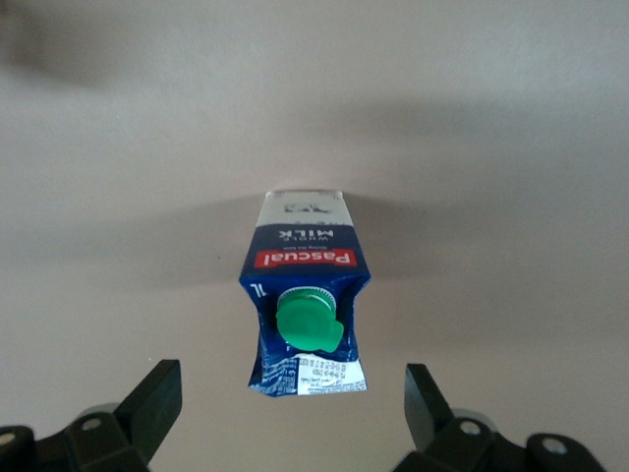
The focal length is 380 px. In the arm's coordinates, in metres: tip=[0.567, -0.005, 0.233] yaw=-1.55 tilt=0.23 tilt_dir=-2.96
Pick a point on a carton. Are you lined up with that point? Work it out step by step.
Carton: at (306, 305)
Spot straight below the gripper: (294, 340)
Offset right in the picture ≈ 0.006 m
Offset up in the picture ≈ 0.020 m
Picture right, in the arm's axes = (cos(yaw), sin(yaw)) = (cos(-1.55), sin(-1.55)) = (0.021, -1.000)
Picture up, in the arm's axes = (-sin(yaw), cos(yaw)) = (1.000, 0.021)
Move = offset right · picture right + offset up · picture up = 0.006 · (0.021, -1.000) + 0.020 · (1.000, 0.021) = (0.020, -0.006) m
New position = tip + move = (0.567, -0.005) + (0.020, -0.006) = (0.587, -0.011) m
Length of the move = √(0.020² + (-0.006)²) = 0.021 m
Lined up (within 0.02 m)? 0.021 ≥ 0.02, so no
